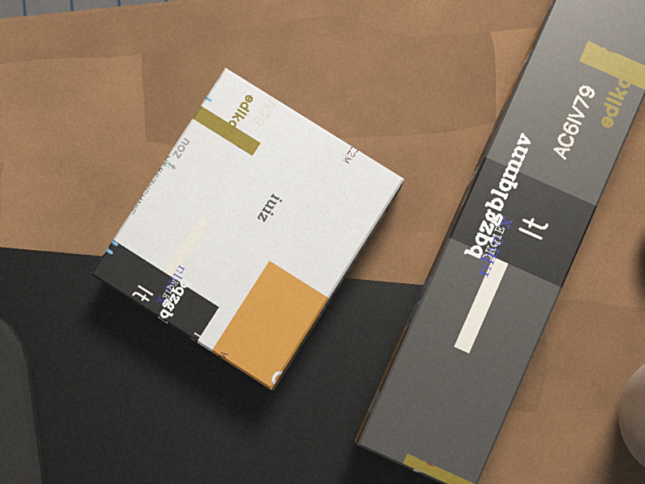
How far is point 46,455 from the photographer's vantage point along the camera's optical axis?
47.5 centimetres

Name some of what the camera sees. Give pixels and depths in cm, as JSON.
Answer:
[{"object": "box", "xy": [248, 228], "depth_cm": 45.6}]

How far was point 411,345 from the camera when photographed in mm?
440

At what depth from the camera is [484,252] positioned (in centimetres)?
44.4

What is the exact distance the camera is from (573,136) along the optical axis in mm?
448

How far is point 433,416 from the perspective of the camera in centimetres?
43.7

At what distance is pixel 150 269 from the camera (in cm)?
45.4

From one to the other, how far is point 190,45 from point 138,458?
0.156m

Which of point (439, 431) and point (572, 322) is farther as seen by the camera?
point (572, 322)

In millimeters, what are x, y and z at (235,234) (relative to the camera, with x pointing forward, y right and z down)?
(456, -30, -3)

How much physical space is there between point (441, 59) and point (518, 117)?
0.056 metres

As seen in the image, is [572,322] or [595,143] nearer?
[595,143]

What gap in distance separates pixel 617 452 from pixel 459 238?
105 millimetres

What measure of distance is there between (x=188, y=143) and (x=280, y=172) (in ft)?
0.113

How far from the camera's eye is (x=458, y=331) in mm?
441

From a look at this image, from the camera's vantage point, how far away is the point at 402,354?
0.440 m

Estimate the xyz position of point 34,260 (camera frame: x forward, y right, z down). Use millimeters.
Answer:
(483, -107, 7)
